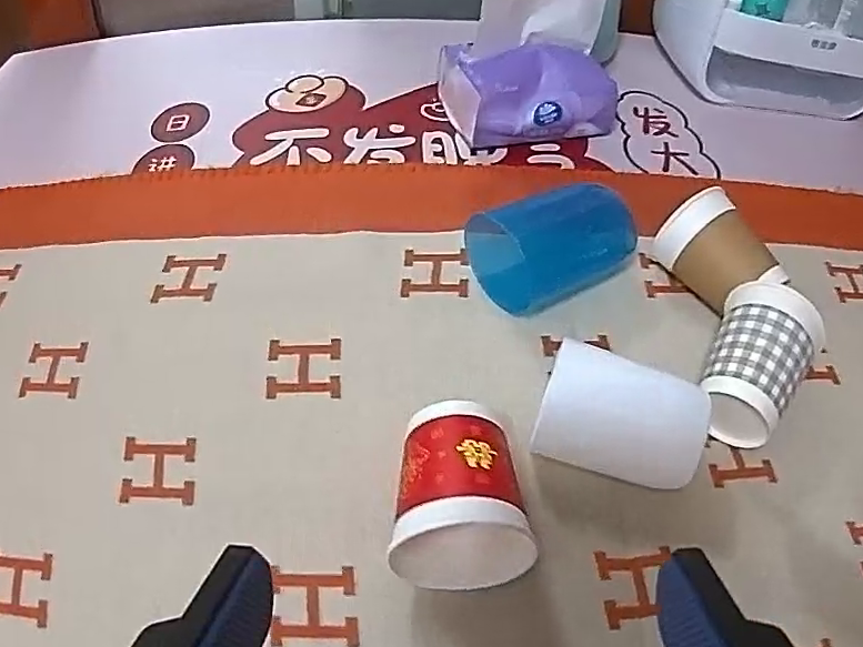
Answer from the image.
### If a wiper moved leftward across the whole photo, which would it pass later, the purple tissue pack or the brown paper cup seen at (712, 253)?
The purple tissue pack.

### In pixel coordinates with the origin at the top-left and y increasing downward, which has the larger y value: the brown paper cup seen at (712, 253) or the purple tissue pack?
The brown paper cup.

### Swinging the camera right or left: which one points it more away from the grey checked cup seen at (759, 367)?
Left.

### If you nudge a selection box from the white cup seen at (620, 420) to the grey checked cup seen at (759, 367) on this image using arrow keys, do you press left or right?
Right.

### Were the brown paper cup seen at (712, 253) swapped with the red paper cup seen at (459, 501), would the brown paper cup seen at (712, 253) move toward the left side of the frame?
Yes.

